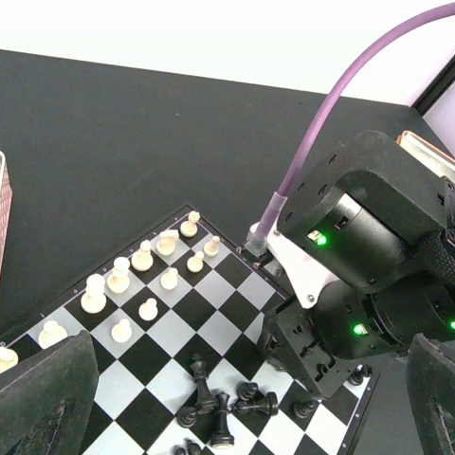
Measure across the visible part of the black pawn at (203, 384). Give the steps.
True size ~ 4.2 cm
Edge pixels: (200, 358), (207, 412)
Size in pixels = sqrt((207 - 200)**2 + (412 - 358)**2) = 54 px
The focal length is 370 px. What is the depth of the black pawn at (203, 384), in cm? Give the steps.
Depth = focal length * true size / size in pixels = 370 * 4.2 / 54 = 28.8 cm
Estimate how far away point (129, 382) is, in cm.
29.0
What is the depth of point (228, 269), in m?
0.39
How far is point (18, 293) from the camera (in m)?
0.31
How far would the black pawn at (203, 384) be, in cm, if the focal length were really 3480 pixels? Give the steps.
Depth = focal length * true size / size in pixels = 3480 * 4.2 / 54 = 270.7 cm
